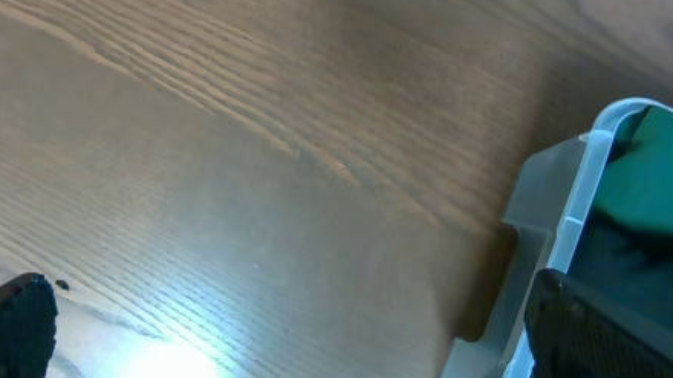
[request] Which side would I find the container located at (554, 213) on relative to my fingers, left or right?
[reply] right
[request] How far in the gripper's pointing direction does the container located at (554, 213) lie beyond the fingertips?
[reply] 0.186 m
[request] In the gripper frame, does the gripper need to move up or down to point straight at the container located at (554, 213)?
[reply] down
